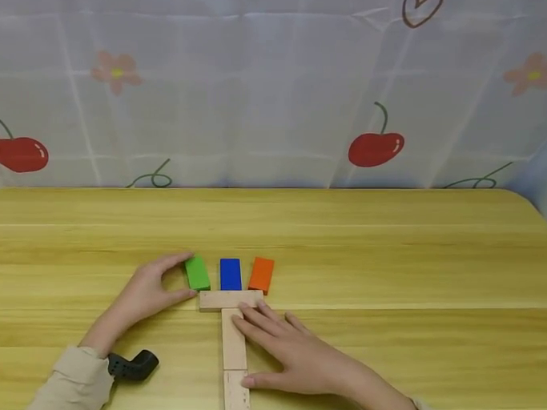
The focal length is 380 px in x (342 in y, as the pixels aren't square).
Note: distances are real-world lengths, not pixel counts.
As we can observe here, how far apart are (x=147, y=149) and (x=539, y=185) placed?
2.244ft

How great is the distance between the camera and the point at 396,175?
0.747 meters

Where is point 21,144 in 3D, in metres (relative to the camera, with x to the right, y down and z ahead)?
(-0.417, -0.113, 0.585)

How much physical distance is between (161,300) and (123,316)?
0.055 metres

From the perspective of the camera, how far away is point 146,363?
0.425 meters

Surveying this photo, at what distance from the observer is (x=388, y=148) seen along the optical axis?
0.700 meters

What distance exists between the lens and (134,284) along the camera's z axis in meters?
0.466

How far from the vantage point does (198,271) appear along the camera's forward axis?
554 mm

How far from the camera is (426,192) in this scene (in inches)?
30.22

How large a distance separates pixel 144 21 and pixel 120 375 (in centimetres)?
48.3

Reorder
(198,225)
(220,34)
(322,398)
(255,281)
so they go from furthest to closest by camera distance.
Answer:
(198,225) > (255,281) > (220,34) > (322,398)

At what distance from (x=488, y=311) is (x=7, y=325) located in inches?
25.91

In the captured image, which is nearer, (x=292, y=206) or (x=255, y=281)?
(x=255, y=281)

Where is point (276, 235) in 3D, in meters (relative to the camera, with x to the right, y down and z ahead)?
(0.003, 0.056, 0.626)

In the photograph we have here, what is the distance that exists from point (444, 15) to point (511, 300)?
0.445 meters

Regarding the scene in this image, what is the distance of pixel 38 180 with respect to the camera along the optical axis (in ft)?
2.102

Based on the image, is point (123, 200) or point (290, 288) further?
point (123, 200)

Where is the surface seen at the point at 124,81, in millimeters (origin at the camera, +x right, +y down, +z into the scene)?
(-215, -200, 533)

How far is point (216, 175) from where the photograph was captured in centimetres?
69.3

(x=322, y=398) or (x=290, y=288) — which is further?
(x=290, y=288)

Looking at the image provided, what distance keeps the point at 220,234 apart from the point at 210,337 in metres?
0.191

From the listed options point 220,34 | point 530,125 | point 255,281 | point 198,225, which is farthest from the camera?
point 530,125

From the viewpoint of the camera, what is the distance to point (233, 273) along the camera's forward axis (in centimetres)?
56.0
